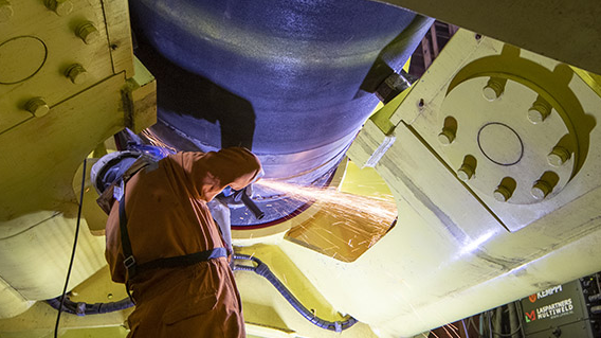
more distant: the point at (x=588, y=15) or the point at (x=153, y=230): the point at (x=153, y=230)
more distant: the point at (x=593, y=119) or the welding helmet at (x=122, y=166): the welding helmet at (x=122, y=166)
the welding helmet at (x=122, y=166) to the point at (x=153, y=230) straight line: 0.31 m
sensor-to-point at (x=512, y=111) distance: 2.04 m
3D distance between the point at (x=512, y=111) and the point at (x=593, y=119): 0.22 m
